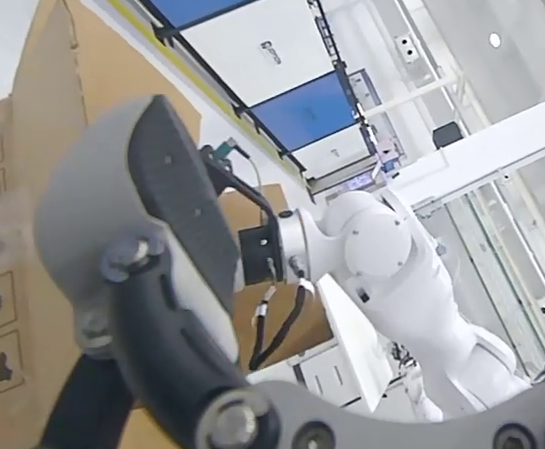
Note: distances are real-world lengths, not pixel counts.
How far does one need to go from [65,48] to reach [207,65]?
138.94 inches

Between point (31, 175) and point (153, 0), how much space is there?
2.988 metres

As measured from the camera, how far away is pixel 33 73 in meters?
0.375

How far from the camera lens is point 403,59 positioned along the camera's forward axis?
6.290 meters

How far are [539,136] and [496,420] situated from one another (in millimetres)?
5593

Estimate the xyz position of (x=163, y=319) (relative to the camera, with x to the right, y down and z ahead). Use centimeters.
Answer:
(-1.5, 1.3, 8.2)

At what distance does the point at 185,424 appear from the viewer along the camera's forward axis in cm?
7.5

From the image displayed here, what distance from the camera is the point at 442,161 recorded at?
5.288m

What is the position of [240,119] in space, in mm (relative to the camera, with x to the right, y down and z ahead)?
(-303, -928, 4424)

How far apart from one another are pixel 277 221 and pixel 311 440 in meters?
0.437

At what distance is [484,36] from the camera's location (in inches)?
241.83

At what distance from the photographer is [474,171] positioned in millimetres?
5111

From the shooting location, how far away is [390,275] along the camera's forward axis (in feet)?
1.669

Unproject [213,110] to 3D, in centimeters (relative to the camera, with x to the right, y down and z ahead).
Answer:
(-46.1, -86.0, 379.3)

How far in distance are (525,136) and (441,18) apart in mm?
2562

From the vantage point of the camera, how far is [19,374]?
1.169 feet

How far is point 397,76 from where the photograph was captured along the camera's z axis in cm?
633.1

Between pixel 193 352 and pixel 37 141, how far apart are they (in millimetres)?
328
